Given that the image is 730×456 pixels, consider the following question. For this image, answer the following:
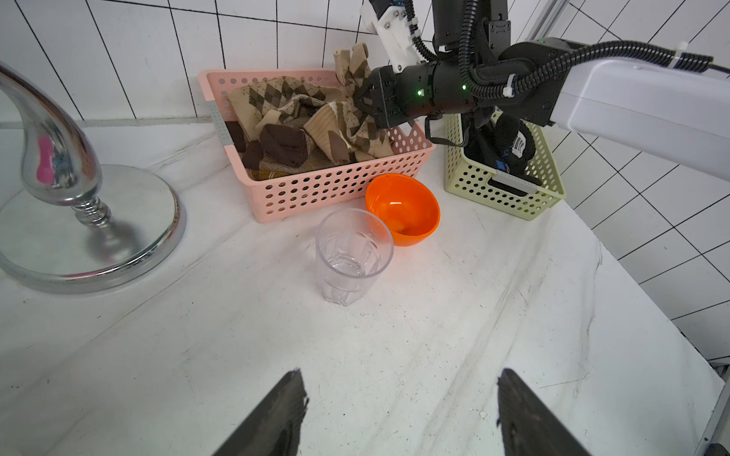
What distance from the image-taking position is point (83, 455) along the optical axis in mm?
238

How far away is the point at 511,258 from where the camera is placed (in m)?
0.460

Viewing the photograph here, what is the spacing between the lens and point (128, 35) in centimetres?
38.4

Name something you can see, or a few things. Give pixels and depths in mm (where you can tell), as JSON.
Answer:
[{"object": "orange bowl", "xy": [403, 212], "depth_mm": 431}, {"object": "pink basket", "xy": [323, 188], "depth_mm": 388}, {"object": "clear tumbler", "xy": [353, 252]}, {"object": "tan argyle sock", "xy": [352, 64], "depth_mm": 394}, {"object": "chrome glass rack", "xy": [64, 166]}]

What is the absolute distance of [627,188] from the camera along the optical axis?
1.786 feet

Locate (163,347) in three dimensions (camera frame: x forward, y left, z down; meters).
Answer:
(0.285, 0.189, 0.106)

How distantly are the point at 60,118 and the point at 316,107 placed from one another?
270 mm

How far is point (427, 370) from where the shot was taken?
329 millimetres

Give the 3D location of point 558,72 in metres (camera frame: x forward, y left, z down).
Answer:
(0.203, -0.151, -0.114)

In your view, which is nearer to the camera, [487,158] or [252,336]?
[252,336]

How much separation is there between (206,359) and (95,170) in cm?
19.5

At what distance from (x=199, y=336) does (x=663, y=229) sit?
0.790 meters

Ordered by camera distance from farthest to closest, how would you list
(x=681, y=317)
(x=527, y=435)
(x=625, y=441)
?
1. (x=681, y=317)
2. (x=625, y=441)
3. (x=527, y=435)

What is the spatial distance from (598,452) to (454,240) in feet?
0.994

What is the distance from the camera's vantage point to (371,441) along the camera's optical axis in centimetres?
28.1

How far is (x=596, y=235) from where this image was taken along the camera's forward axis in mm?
614

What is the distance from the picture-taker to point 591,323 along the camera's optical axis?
42.6cm

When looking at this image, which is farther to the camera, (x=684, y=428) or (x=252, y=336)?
(x=684, y=428)
